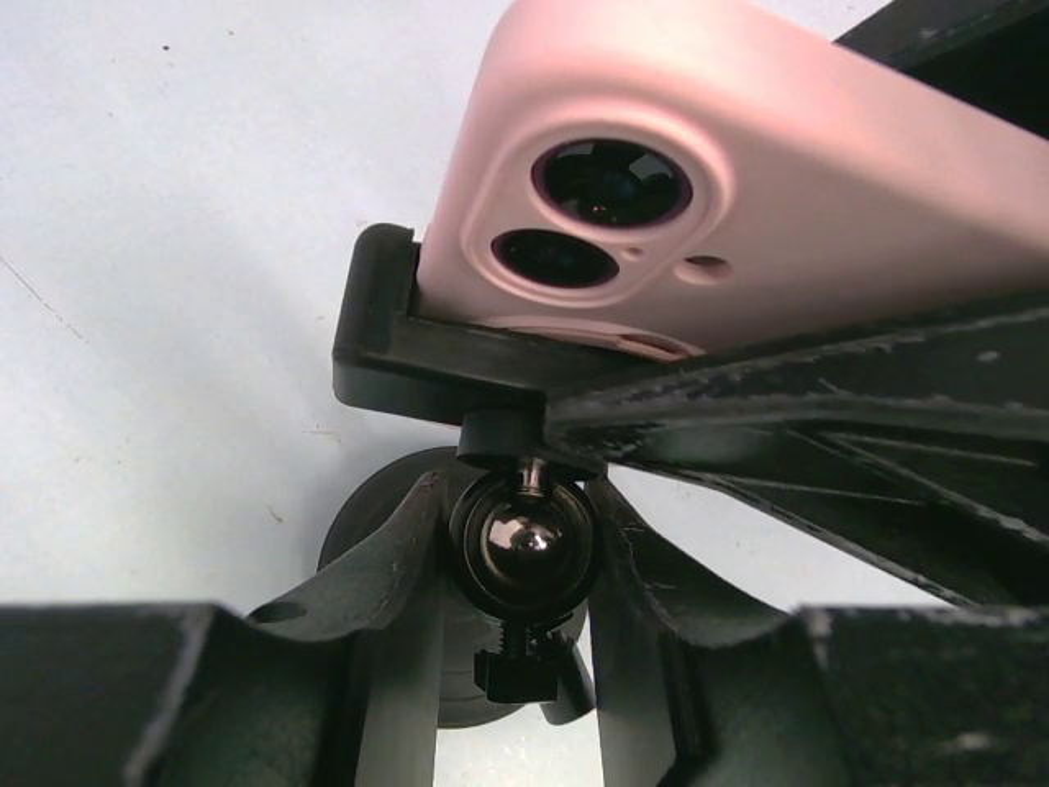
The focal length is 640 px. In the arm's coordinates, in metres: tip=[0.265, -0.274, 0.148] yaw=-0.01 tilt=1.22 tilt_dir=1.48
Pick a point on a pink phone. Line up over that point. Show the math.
Pink phone: at (738, 150)
Where the gripper would land: (522, 474)
Offset right in the picture: about 0.003 m
Offset up in the picture: about 0.012 m
Picture right, in the arm's axes = (cos(yaw), sin(yaw)) = (cos(-0.01), sin(-0.01)) = (1.000, -0.010)
Picture up, in the arm's axes = (-sin(yaw), cos(yaw)) = (0.010, 1.000)
Move = offset right * picture right + offset up * picture up = 0.003 * (1.000, -0.010) + 0.012 * (0.010, 1.000) = (0.003, 0.012) m
Target = tip + move = (0.265, -0.274) + (0.003, 0.012) = (0.268, -0.262) m
Length of the move = sqrt(0.003^2 + 0.012^2) = 0.012 m
Lined up to begin with (within 0.02 m)? 0.012 < 0.02, so yes
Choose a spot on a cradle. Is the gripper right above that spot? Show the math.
Cradle: at (394, 351)
Where the gripper would land: (522, 474)
Offset right in the picture: about -0.030 m
Offset up in the picture: about 0.009 m
Picture right, in the arm's axes = (cos(yaw), sin(yaw)) = (cos(-0.01), sin(-0.01)) = (1.000, -0.010)
Picture up, in the arm's axes = (-sin(yaw), cos(yaw)) = (0.010, 1.000)
Move = offset right * picture right + offset up * picture up = -0.030 * (1.000, -0.010) + 0.009 * (0.010, 1.000) = (-0.030, 0.009) m
Target = tip + move = (0.265, -0.274) + (-0.030, 0.009) = (0.235, -0.265) m
Length of the move = sqrt((-0.030)^2 + 0.009^2) = 0.031 m
Lined up (within 0.02 m)? 0.031 >= 0.02, so no
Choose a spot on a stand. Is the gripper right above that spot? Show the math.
Stand: at (523, 550)
Where the gripper would land: (522, 474)
Offset right in the picture: about -0.009 m
Offset up in the picture: about -0.022 m
Picture right, in the arm's axes = (cos(yaw), sin(yaw)) = (cos(-0.01), sin(-0.01)) = (1.000, -0.010)
Picture up, in the arm's axes = (-sin(yaw), cos(yaw)) = (0.010, 1.000)
Move = offset right * picture right + offset up * picture up = -0.009 * (1.000, -0.010) + (-0.022) * (0.010, 1.000) = (-0.009, -0.022) m
Target = tip + move = (0.265, -0.274) + (-0.009, -0.022) = (0.256, -0.296) m
Length of the move = sqrt((-0.009)^2 + (-0.022)^2) = 0.024 m
Lined up (within 0.02 m)? 0.024 >= 0.02, so no
